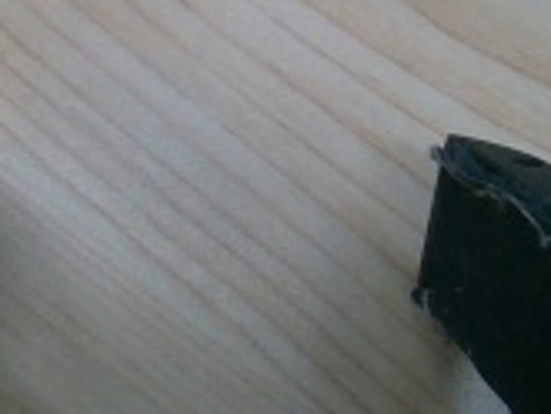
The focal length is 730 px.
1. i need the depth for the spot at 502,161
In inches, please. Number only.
3.5
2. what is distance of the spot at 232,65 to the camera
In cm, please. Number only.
12.3
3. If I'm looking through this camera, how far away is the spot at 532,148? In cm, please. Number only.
12.6
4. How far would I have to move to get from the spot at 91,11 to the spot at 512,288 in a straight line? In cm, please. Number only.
8.1
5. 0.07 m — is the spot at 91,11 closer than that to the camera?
no
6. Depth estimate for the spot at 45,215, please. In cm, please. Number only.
10.5
